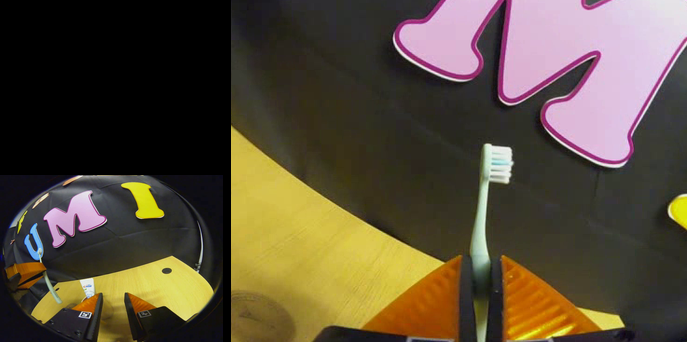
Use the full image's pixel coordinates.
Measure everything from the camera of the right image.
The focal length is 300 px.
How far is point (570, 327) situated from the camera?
3.14 inches

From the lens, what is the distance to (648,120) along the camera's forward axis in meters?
0.35

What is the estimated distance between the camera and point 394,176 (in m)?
0.45

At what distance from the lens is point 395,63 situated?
1.190 feet

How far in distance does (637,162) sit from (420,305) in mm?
399

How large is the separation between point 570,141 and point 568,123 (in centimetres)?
2.9

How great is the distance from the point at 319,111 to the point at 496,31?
29.7 centimetres

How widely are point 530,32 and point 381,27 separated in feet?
0.64

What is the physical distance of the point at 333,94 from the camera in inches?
15.79

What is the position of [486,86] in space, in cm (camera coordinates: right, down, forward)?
(3.5, -12.0, 36.2)

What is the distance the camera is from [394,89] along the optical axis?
38.2cm

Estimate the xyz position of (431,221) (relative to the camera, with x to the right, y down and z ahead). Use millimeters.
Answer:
(-45, 94, 483)

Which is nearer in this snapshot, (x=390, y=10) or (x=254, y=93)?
(x=390, y=10)

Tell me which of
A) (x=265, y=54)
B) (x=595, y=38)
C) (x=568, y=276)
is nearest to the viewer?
(x=595, y=38)

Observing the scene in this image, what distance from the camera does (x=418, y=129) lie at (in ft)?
1.33

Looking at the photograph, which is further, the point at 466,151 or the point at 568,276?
the point at 568,276

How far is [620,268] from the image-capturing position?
18.77 inches

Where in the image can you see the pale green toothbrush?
(483, 212)

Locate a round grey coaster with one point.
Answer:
[255,319]
